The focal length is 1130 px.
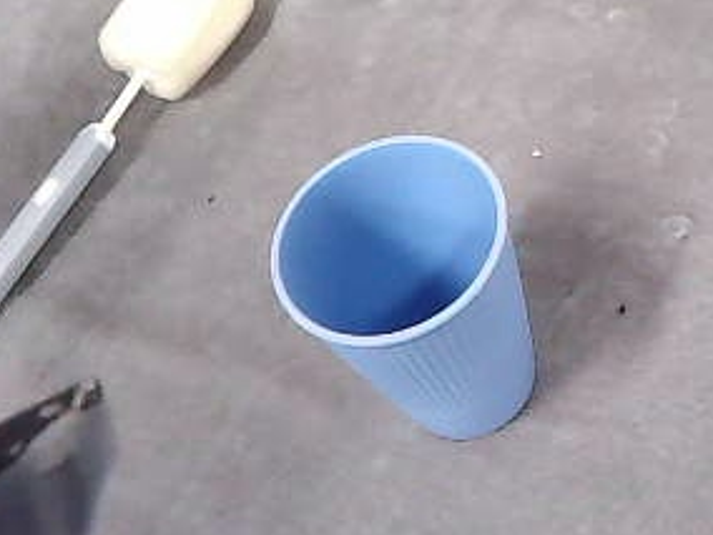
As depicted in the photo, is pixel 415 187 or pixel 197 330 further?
pixel 197 330

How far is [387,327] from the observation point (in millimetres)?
449

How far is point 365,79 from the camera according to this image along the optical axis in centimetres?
57.2

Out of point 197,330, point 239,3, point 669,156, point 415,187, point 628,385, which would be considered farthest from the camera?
point 239,3

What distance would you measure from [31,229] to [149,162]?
2.52 inches

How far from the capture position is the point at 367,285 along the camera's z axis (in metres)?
0.432

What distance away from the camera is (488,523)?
426 mm

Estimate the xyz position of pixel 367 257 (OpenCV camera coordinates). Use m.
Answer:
(0.004, -0.004, 0.428)

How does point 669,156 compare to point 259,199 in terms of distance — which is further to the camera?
point 259,199

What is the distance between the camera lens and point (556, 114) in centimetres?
51.8

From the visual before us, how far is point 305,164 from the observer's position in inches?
21.82

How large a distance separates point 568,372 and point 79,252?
10.05 inches

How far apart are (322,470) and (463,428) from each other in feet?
0.210

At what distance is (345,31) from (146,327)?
185 mm

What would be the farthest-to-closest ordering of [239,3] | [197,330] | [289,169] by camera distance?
[239,3], [289,169], [197,330]

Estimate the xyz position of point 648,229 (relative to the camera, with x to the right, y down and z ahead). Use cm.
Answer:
(12.3, -1.5, 46.7)

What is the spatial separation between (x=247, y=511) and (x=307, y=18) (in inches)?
10.71

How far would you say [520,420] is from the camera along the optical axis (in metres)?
0.442

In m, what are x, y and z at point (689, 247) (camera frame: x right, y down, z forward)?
(0.137, -0.008, 0.456)

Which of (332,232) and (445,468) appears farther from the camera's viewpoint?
(445,468)

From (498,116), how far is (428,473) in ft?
0.581

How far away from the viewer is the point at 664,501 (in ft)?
1.332

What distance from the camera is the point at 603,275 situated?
1.521ft
